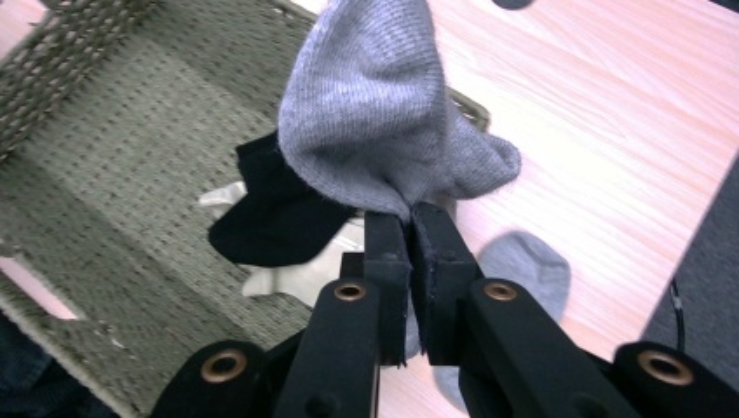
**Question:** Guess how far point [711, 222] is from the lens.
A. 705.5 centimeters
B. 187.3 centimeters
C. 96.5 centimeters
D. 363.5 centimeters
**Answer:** C

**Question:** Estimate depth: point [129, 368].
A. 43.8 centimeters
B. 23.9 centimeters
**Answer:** B

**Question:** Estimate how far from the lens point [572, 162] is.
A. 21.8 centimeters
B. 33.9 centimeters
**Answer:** B

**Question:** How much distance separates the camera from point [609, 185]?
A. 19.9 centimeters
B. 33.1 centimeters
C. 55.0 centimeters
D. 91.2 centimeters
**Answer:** B

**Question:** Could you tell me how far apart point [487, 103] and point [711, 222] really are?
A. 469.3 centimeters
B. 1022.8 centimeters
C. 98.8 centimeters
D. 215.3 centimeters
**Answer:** C

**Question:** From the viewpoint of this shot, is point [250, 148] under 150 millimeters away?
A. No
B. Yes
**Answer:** A

